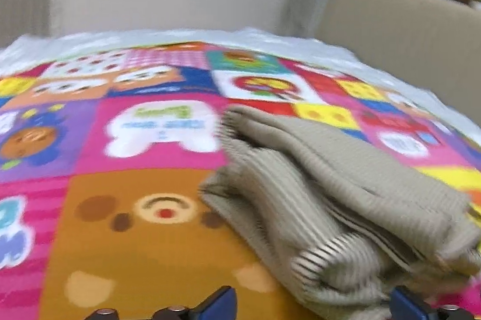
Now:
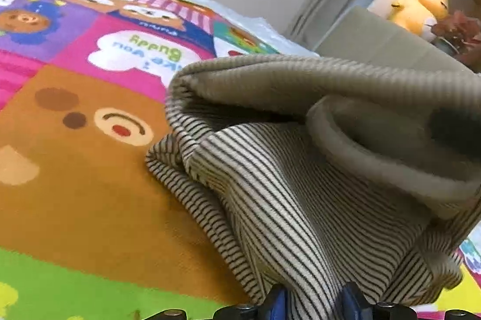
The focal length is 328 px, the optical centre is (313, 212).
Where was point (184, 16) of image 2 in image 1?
[177, 62]
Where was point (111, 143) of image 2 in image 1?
[163, 229]
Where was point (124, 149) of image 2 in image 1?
[177, 229]
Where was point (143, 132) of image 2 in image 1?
[186, 206]
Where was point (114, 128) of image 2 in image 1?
[159, 213]
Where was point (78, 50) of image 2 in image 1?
[93, 149]
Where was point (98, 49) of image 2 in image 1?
[111, 138]
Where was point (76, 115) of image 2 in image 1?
[120, 216]
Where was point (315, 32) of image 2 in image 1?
[306, 15]
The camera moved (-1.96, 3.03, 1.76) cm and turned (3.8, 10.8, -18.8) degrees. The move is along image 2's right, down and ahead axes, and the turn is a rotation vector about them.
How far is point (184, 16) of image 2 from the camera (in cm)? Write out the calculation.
In image 1: (177, 62)
Lens distortion: too large to triangulate
Depth by eye ≈ 53.3 cm
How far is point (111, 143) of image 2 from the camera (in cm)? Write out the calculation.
In image 1: (163, 229)
Lens distortion: too large to triangulate
Depth by eye ≈ 18.9 cm
